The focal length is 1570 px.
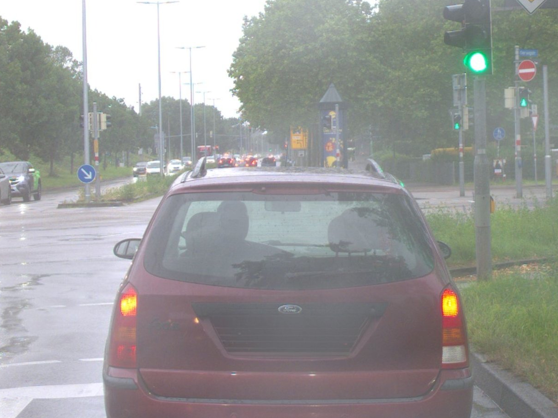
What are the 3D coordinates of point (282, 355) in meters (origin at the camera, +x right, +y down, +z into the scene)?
(0.02, 0.59, 6.44)

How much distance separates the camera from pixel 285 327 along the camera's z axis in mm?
6438

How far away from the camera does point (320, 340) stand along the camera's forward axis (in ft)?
21.1

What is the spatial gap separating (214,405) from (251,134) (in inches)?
43.9

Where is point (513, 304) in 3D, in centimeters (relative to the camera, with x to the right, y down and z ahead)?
(190, 77, 1281)

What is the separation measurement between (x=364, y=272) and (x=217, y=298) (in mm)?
618

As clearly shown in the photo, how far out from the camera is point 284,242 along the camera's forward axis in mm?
6515

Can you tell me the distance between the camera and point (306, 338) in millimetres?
6451

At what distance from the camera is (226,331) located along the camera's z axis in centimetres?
647

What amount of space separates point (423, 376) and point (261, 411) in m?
0.68

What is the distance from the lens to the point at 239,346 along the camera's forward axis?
255 inches

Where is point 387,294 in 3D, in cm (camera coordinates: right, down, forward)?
(44, 35, 645)

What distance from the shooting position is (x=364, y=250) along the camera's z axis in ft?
21.4

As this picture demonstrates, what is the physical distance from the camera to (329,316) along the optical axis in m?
6.46

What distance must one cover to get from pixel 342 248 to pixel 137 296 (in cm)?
87

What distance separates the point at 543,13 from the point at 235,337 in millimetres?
10407

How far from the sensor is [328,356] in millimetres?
6437

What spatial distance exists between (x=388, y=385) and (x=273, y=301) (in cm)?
58
